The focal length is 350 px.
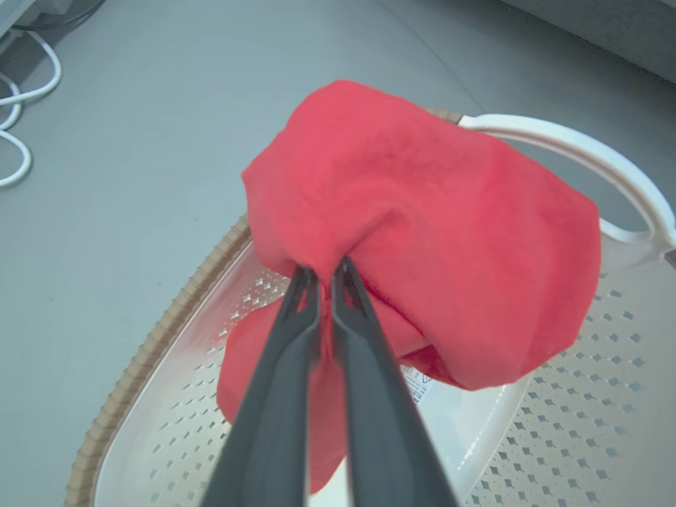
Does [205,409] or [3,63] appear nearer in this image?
[205,409]

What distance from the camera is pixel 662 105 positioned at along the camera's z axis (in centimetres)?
32.0

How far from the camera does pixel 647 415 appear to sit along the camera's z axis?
0.17 meters

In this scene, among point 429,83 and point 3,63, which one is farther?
point 3,63

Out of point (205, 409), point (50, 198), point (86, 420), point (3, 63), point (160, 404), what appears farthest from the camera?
point (3, 63)

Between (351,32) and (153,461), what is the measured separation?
17.21 inches

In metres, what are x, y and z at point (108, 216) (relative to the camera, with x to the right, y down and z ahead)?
(-0.244, -0.040, 0.359)

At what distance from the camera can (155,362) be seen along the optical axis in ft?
0.56

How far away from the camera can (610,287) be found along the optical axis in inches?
7.51

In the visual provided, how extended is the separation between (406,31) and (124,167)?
0.35 m

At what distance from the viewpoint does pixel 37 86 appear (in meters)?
0.40

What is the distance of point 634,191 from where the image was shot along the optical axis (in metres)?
0.14

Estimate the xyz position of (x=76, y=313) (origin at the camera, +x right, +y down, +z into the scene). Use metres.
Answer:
(-0.264, 0.060, 0.340)

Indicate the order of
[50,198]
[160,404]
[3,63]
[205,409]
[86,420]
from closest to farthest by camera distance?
[160,404] → [205,409] → [86,420] → [50,198] → [3,63]

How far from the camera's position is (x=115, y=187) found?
1.200 ft

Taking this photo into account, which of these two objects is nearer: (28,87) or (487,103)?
(487,103)

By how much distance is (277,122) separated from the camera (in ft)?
1.21

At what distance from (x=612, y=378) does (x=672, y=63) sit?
252 mm

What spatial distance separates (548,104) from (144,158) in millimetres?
433

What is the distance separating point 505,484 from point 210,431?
0.686ft

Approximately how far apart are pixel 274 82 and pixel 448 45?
19.8 centimetres

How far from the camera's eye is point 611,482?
0.17 m

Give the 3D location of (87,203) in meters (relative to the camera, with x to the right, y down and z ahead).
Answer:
(-0.272, -0.055, 0.364)
